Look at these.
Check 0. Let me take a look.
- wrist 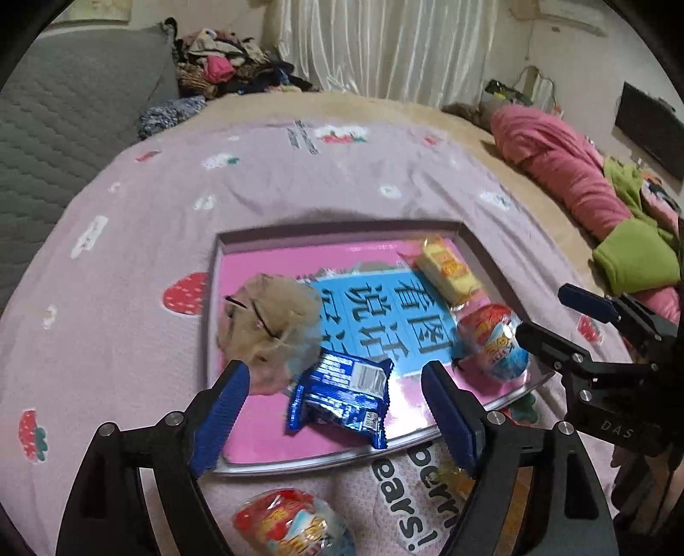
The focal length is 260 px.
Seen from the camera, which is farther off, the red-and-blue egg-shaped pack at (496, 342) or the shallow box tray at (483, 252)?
shallow box tray

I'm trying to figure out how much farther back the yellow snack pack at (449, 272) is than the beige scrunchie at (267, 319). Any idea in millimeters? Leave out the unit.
70

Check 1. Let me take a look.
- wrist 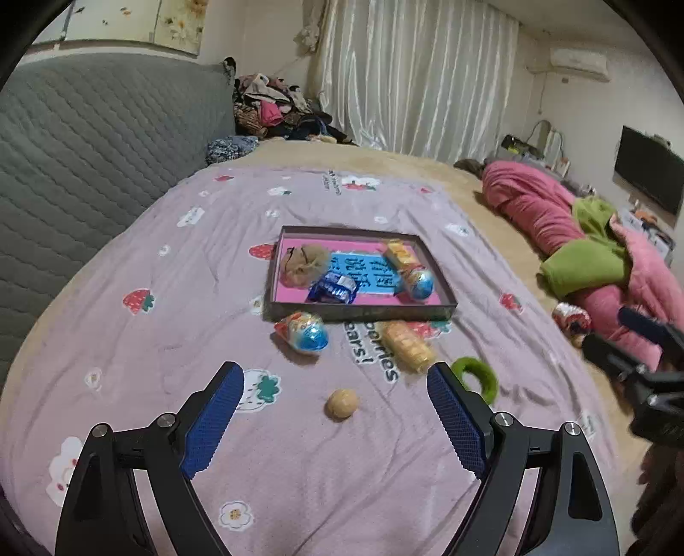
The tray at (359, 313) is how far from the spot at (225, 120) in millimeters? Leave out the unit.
1492

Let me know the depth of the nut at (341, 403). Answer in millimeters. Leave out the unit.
273

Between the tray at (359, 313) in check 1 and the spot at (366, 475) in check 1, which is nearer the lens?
spot at (366, 475) in check 1

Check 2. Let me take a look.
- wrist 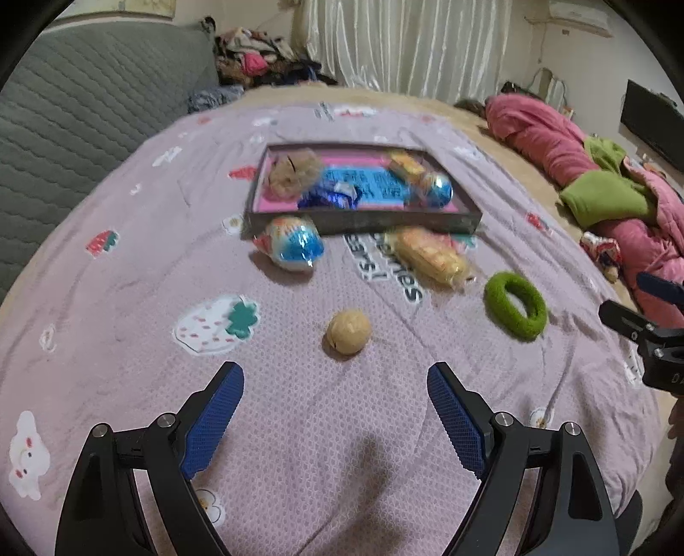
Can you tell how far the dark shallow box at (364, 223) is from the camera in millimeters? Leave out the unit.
304

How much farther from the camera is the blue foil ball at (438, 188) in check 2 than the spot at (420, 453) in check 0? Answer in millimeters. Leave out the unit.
139

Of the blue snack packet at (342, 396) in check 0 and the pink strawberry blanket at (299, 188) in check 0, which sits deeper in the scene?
pink strawberry blanket

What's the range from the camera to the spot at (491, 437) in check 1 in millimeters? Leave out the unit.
63

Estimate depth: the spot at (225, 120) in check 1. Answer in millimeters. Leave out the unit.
1207

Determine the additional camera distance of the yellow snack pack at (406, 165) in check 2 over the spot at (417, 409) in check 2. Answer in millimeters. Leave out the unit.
225

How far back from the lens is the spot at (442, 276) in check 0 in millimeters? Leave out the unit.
257

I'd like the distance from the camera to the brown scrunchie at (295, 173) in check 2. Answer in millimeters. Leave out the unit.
335

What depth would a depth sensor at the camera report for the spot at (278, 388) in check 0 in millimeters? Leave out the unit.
189

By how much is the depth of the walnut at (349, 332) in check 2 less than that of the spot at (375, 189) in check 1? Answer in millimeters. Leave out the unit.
639

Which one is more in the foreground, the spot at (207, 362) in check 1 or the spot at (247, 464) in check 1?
spot at (247, 464) in check 1

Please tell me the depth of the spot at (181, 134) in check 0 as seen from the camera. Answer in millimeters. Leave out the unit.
553

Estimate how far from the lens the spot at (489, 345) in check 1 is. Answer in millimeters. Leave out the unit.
377

